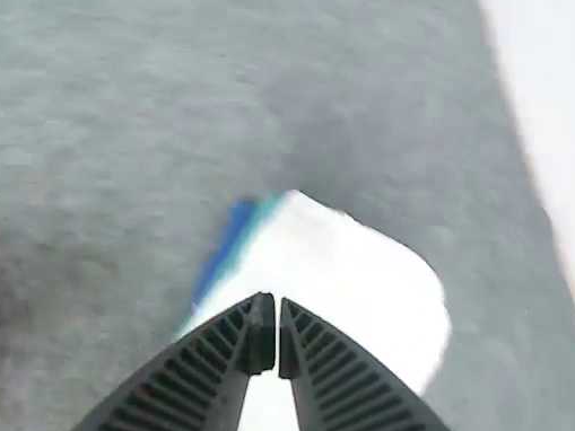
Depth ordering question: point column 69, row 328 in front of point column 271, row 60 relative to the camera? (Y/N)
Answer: Y
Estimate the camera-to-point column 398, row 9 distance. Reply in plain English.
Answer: 477 mm, roughly.
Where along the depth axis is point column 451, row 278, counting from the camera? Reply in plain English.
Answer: About 412 mm.
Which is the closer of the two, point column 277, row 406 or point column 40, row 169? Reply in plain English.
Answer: Point column 277, row 406 is closest.
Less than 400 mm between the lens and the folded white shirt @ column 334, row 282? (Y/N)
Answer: Y
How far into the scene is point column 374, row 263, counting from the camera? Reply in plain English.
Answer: 322 mm.
